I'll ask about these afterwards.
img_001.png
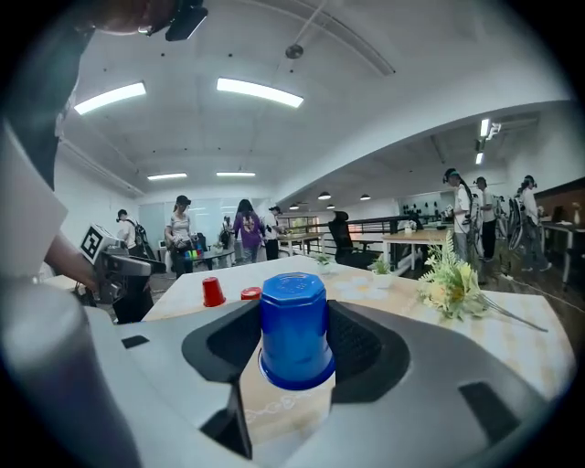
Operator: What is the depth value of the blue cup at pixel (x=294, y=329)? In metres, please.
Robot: 0.08
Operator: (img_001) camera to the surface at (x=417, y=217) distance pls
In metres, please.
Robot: 2.22
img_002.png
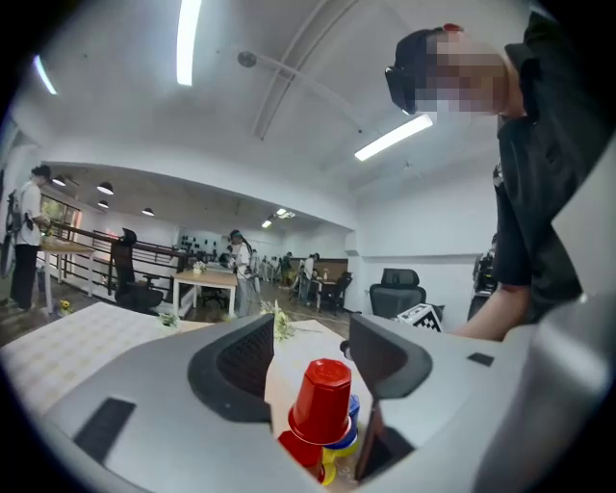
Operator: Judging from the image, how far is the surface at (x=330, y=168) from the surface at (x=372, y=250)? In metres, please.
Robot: 2.12
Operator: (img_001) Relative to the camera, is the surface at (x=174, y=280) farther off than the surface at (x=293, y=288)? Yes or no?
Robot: Yes
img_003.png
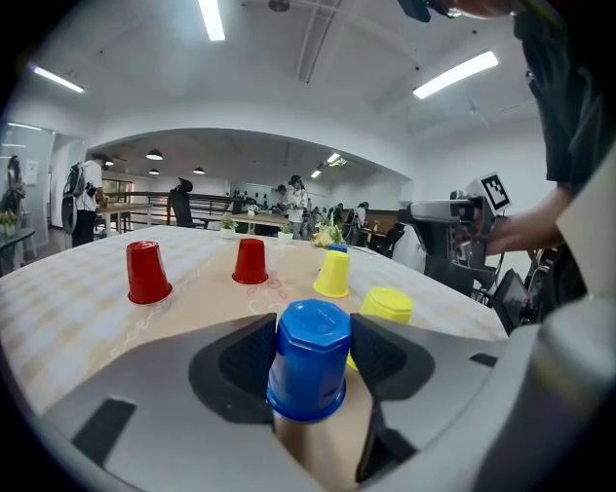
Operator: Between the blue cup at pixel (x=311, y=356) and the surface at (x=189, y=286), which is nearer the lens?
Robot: blue cup at pixel (x=311, y=356)
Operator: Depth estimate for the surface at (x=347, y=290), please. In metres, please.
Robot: 0.29
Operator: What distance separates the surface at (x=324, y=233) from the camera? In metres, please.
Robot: 0.66
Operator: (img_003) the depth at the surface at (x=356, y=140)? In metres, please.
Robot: 2.35
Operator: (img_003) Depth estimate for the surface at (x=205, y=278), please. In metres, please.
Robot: 0.25
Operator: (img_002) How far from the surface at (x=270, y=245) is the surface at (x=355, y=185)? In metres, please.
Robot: 3.48
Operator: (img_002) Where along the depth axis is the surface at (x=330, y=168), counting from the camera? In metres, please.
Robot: 3.03
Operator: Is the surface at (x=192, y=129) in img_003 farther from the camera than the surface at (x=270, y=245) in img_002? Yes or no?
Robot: No
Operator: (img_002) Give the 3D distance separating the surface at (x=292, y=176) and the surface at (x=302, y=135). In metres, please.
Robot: 0.85
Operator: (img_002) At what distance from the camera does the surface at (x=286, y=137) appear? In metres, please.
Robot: 2.49
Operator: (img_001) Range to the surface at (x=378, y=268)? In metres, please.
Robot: 0.39
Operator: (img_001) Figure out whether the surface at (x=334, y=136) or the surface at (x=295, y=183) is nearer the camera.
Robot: surface at (x=334, y=136)
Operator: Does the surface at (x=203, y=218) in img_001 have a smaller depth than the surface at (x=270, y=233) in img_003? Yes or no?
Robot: No
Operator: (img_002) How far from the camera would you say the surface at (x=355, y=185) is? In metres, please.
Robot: 3.50
